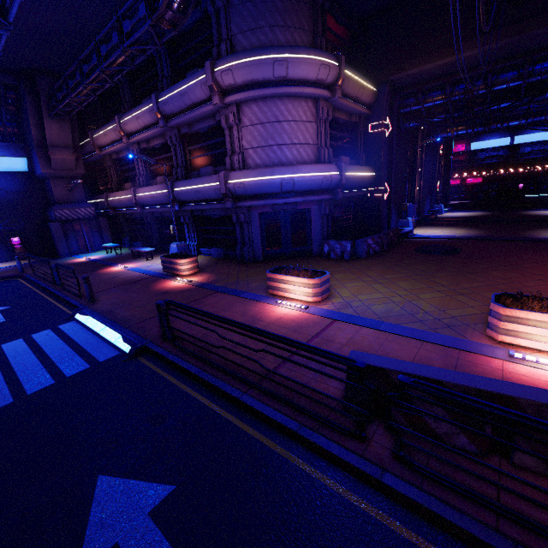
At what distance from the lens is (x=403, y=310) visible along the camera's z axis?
7.75 m

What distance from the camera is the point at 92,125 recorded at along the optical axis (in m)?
23.7

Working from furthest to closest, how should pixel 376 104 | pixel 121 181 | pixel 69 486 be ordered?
1. pixel 121 181
2. pixel 376 104
3. pixel 69 486

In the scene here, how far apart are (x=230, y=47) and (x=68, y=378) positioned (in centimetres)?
1416

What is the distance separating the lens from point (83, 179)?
25562 mm

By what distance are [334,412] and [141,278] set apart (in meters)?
12.0

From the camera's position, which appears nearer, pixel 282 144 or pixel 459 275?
pixel 459 275

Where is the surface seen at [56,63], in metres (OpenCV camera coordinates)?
(-14.04, -13.59, 17.72)

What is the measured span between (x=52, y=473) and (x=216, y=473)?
242cm

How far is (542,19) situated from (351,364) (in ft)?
57.5

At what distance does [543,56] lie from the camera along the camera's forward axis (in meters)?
14.0

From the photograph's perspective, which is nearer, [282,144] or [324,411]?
[324,411]

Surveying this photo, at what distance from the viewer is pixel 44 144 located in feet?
67.8

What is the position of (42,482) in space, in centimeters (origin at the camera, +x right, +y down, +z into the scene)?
(-326, 293, 385)

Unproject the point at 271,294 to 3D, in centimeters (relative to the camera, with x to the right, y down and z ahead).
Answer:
(-11, 75, 982)

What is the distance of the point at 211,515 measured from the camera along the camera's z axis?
328 cm

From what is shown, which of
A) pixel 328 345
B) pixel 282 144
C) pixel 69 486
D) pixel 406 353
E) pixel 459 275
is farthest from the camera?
pixel 282 144

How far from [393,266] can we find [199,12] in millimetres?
15121

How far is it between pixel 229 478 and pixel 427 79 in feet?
70.4

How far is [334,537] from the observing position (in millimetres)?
2975

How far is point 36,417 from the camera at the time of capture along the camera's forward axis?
510 cm

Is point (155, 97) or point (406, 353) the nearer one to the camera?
point (406, 353)

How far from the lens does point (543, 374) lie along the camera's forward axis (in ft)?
15.9
